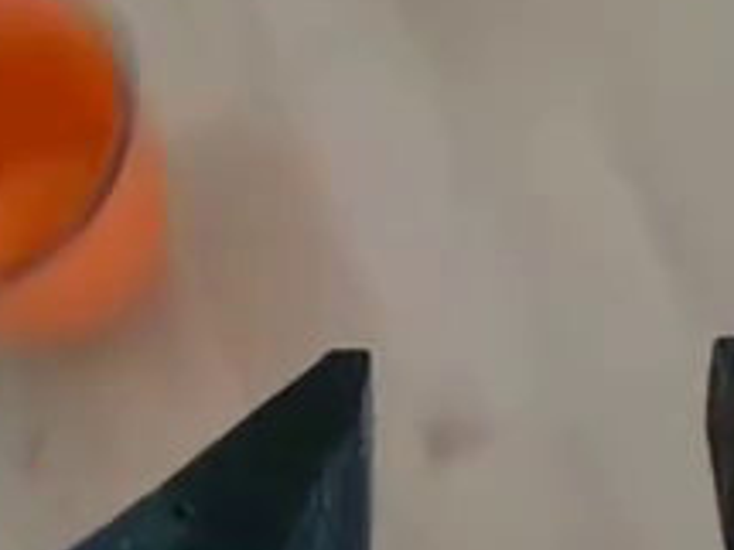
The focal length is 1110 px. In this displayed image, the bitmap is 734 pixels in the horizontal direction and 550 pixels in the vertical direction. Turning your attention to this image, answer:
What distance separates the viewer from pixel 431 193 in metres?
0.363

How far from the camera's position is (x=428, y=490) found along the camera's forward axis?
0.337 meters

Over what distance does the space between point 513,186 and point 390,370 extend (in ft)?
0.239

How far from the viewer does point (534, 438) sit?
34.0 centimetres

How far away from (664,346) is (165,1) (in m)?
0.204

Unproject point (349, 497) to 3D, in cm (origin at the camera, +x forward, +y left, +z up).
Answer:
(9.1, 0.1, -1.8)

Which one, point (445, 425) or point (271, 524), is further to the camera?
point (445, 425)

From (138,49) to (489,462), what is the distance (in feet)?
0.592

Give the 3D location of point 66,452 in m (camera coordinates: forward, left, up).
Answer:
(0.342, 0.089, -0.053)

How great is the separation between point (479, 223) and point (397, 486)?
3.43 inches

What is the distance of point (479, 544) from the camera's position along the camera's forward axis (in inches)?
13.08

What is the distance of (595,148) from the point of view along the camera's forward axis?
366mm

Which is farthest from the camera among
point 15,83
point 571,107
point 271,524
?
point 571,107

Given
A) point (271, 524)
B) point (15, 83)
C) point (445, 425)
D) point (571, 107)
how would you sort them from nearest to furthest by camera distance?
point (271, 524) → point (15, 83) → point (445, 425) → point (571, 107)

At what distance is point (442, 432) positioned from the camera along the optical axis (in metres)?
0.341

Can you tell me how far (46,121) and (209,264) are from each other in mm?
67

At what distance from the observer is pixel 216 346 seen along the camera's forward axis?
350 mm

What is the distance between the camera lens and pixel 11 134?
33.3 cm

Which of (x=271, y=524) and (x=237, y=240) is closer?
(x=271, y=524)

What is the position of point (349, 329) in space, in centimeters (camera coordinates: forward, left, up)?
(35.0, 0.5, -1.7)

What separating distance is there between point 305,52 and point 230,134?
0.127ft

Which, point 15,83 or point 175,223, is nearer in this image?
point 15,83

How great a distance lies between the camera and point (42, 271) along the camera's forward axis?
25.5cm
